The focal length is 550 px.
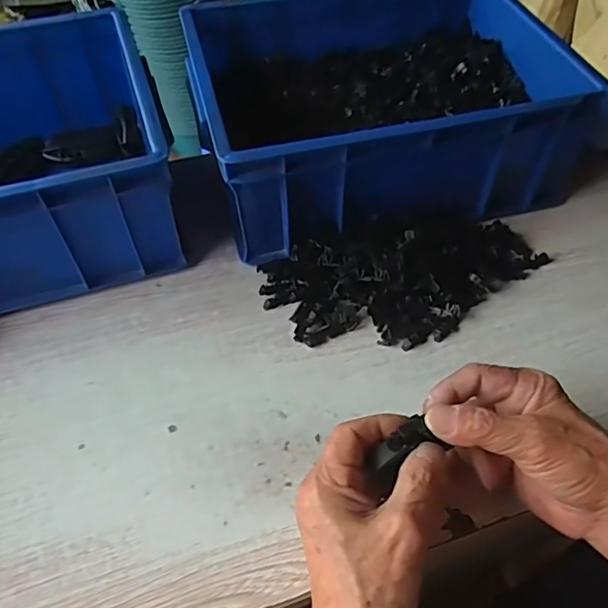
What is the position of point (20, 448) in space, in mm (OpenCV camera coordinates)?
(-208, 106, 408)

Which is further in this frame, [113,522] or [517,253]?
[517,253]

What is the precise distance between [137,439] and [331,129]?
14.66 inches

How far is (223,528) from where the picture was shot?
36.9cm

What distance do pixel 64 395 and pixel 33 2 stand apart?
146.0 centimetres

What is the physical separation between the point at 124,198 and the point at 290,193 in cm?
12.9

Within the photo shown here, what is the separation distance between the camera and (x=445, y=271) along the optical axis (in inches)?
18.34

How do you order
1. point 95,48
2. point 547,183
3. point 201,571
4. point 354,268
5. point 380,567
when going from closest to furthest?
point 380,567, point 201,571, point 354,268, point 547,183, point 95,48

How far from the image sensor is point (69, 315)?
484 mm

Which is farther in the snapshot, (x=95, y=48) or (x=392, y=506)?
(x=95, y=48)

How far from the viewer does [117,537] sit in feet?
1.201

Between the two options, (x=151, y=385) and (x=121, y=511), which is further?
(x=151, y=385)

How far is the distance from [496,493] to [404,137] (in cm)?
27.1

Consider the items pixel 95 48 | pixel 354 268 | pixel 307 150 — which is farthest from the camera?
pixel 95 48

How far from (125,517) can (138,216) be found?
22.8 cm

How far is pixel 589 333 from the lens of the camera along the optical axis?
452 mm

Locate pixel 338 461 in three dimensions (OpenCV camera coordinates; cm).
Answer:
(2.0, 9.0, 31.5)

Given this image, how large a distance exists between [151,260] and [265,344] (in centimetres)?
12.8

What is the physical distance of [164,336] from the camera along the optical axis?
1.528ft

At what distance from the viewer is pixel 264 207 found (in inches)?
18.54

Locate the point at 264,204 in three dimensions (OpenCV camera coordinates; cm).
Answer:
(-3.4, -8.4, 46.8)

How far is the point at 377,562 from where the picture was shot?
0.278 m

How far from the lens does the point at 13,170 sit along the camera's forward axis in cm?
56.6
